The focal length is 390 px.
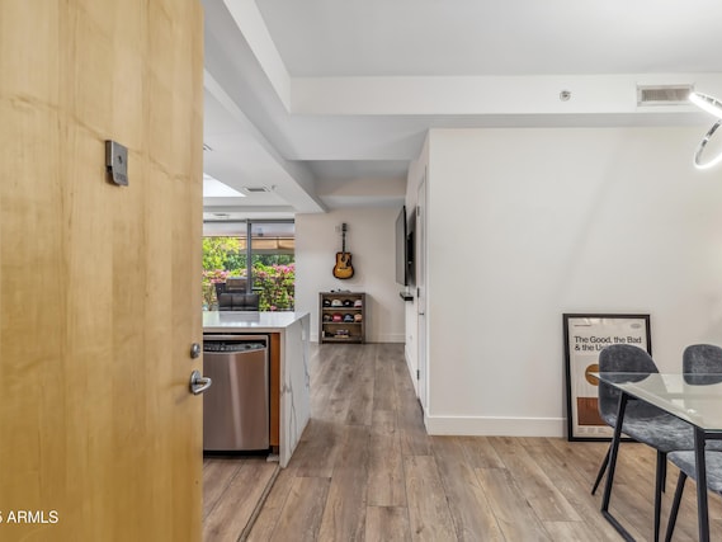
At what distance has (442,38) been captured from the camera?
92.6 inches

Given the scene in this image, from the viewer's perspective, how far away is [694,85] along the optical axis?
8.85ft

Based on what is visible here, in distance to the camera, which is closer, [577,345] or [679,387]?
[679,387]

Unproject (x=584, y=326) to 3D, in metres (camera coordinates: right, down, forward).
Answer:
(1.72, 0.43, 2.96)

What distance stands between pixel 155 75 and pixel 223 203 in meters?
6.11

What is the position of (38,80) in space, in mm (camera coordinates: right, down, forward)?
(-567, -336, 711)

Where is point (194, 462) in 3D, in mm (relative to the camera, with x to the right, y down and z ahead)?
(-547, 633, 1315)

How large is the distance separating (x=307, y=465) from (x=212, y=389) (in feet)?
2.60

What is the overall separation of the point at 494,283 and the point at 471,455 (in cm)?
125

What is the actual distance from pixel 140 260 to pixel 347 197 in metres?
5.07

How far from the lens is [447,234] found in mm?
3040

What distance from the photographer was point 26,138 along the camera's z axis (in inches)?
27.2

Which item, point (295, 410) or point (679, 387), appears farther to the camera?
point (295, 410)

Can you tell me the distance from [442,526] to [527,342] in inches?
61.7

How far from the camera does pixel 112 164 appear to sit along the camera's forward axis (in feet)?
2.92

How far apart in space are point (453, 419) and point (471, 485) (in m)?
0.72

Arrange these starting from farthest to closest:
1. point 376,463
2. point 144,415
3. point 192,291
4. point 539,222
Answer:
point 539,222 → point 376,463 → point 192,291 → point 144,415

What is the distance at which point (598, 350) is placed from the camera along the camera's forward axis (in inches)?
116

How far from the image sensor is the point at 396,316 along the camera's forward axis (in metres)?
6.83

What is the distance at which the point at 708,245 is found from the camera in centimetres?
293

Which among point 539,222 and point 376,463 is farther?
point 539,222

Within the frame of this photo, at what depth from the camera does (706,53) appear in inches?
96.5

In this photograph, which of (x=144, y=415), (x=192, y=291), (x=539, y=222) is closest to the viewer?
(x=144, y=415)
